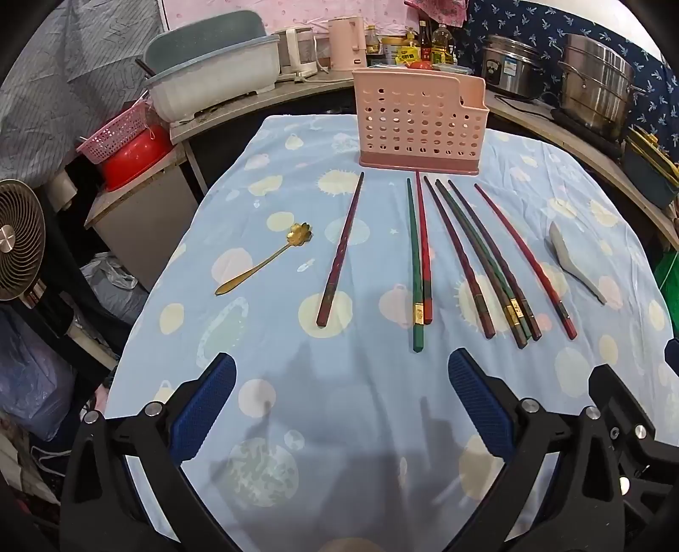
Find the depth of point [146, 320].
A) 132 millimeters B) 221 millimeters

B)

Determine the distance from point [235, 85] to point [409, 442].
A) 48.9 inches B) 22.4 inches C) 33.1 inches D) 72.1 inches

C)

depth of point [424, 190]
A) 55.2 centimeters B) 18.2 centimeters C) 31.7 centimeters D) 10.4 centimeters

C)

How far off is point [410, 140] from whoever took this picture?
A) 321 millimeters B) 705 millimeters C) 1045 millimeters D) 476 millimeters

A)

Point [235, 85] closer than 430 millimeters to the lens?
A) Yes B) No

B)

